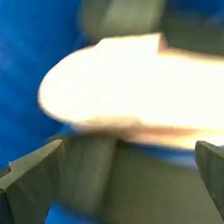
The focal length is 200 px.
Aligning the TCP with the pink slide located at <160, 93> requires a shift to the right.
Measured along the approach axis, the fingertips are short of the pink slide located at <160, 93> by 113 mm.
